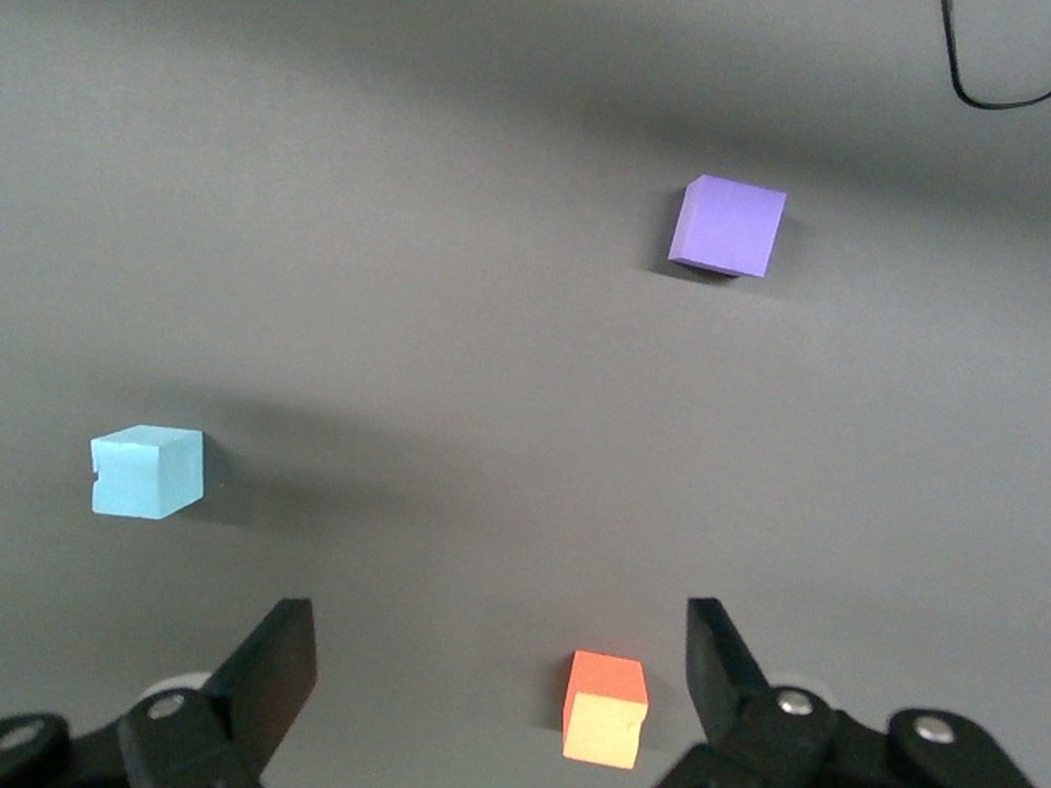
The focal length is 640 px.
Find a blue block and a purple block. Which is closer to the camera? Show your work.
Blue block: at (148, 471), depth ≈ 50.7 cm
Purple block: at (726, 227), depth ≈ 45.2 cm
Comparison: 45.2 < 50.7
Closer to the camera: purple block
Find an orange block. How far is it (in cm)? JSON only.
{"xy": [603, 708], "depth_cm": 52.2}
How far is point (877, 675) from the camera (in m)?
0.566
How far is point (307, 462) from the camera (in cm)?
56.1
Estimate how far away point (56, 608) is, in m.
0.600
